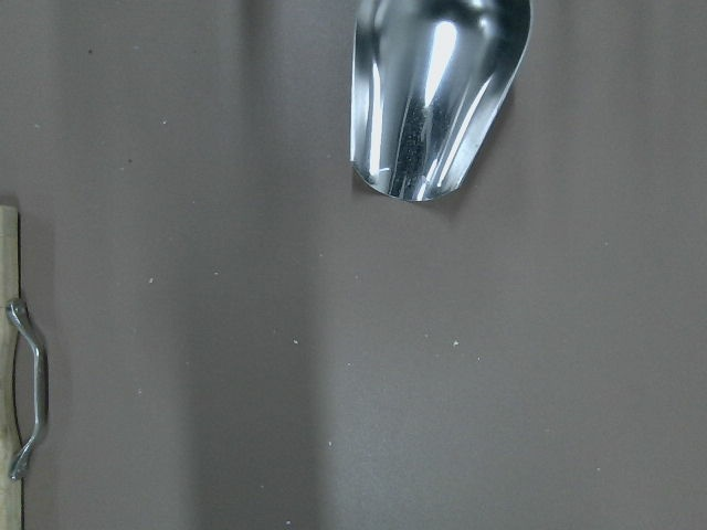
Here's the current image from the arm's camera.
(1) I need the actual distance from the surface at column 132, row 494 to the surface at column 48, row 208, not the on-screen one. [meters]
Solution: 0.199 m.
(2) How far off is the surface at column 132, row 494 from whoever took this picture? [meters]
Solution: 0.343 m.
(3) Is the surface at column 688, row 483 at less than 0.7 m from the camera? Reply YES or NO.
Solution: YES.
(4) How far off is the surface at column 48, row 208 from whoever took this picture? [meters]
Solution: 0.339 m.
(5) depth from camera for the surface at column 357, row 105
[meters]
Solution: 0.306 m.
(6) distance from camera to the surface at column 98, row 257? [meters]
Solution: 0.339 m.
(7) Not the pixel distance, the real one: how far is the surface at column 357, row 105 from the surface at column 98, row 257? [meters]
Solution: 0.197 m.
